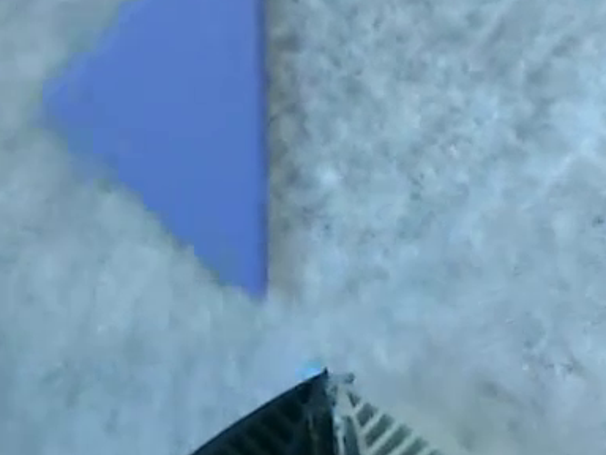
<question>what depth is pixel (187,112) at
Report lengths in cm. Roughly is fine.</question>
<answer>11 cm.</answer>
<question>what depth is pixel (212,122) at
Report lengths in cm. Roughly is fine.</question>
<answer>11 cm.</answer>
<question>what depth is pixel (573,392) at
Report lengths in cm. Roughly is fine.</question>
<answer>14 cm.</answer>
